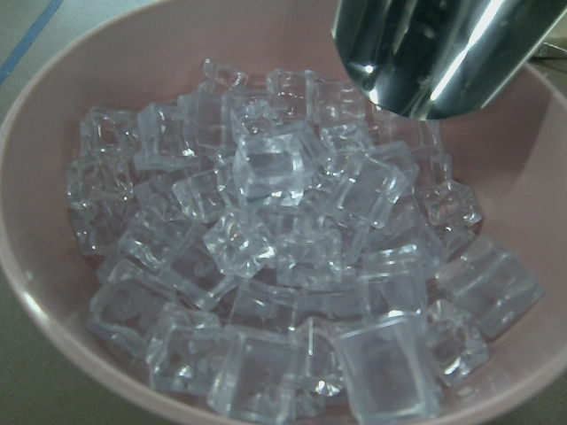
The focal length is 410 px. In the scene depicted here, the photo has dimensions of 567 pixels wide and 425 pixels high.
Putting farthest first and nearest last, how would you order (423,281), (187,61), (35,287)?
(187,61) → (423,281) → (35,287)

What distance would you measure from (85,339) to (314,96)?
6.17 inches

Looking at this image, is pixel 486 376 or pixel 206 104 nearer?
pixel 486 376

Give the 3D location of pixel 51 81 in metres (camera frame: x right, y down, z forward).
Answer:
(-0.089, -0.051, 0.158)

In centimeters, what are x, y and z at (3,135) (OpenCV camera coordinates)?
(-9.2, -2.6, 13.4)

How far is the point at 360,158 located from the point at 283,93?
56 mm

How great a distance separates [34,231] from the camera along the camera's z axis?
5.26 inches

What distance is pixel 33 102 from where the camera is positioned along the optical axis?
0.149 meters

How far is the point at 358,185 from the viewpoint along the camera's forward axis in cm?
18.2

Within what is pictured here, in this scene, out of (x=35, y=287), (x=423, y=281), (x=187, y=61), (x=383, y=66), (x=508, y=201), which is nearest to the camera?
(x=35, y=287)

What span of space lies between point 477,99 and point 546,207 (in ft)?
0.199

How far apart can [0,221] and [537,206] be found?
0.623 feet

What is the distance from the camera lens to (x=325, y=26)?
0.209m

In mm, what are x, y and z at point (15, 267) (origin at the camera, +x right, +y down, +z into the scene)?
(-71, 14, 108)

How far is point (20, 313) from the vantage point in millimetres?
196

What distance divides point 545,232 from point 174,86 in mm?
178

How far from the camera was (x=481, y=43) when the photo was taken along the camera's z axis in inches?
4.65

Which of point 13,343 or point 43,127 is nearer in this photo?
point 43,127

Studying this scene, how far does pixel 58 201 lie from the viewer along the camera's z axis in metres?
0.158

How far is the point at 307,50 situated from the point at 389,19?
0.095 m

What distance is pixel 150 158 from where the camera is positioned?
0.181m

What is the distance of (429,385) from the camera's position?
121mm

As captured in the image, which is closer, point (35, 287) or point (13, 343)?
point (35, 287)
